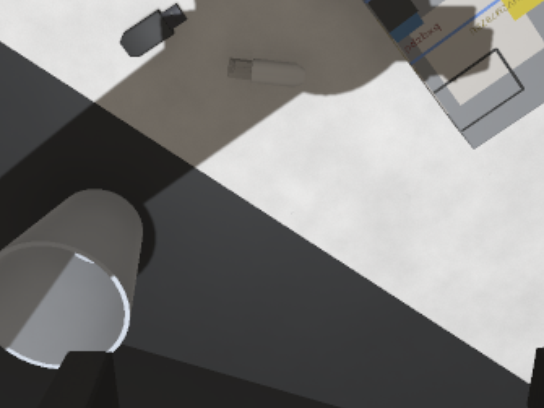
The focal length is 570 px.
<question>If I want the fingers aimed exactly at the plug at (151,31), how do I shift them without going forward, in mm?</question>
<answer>88 millimetres left; 32 millimetres up</answer>
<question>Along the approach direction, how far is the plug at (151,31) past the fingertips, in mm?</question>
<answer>266 millimetres</answer>
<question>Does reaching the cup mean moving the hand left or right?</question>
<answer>left</answer>
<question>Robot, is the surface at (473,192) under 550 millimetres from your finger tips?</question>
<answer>yes</answer>
